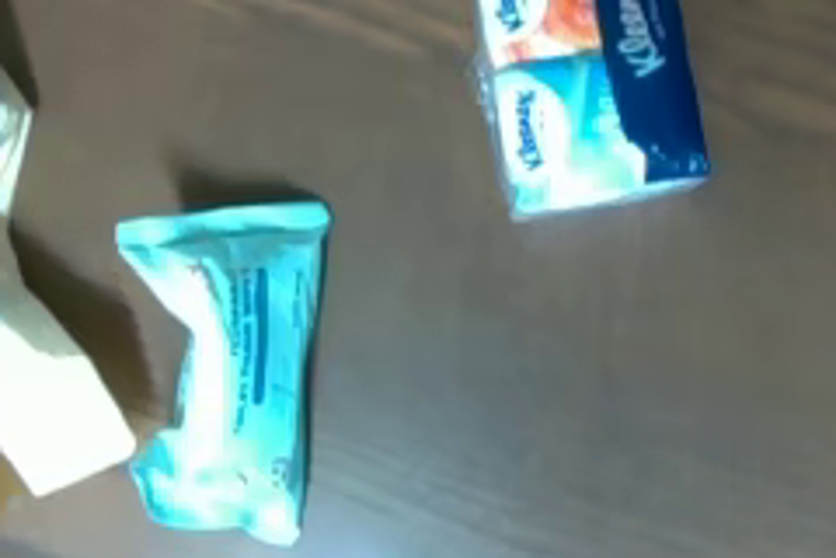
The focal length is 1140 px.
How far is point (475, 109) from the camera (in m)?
0.47
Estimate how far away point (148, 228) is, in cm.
41.9
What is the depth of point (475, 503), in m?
0.45
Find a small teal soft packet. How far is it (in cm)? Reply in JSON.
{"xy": [224, 263], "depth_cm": 41.5}
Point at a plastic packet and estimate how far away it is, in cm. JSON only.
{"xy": [586, 57], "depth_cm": 40.6}
